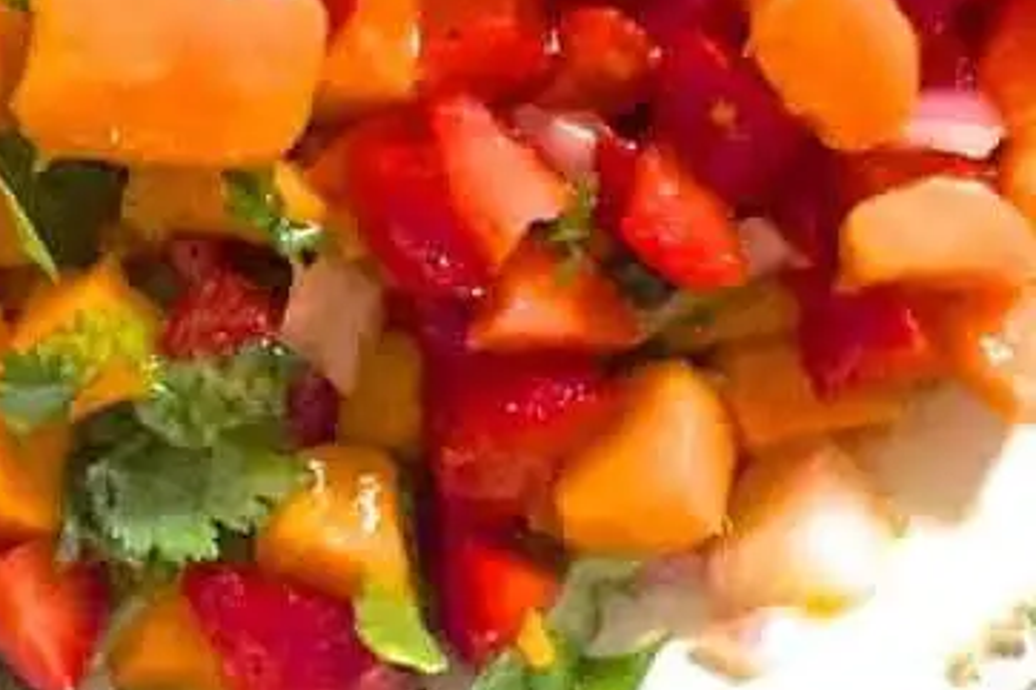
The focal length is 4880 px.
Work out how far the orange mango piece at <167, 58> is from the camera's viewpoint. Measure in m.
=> Approximately 0.435 metres
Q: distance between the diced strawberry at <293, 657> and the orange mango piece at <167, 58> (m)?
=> Approximately 0.059 metres
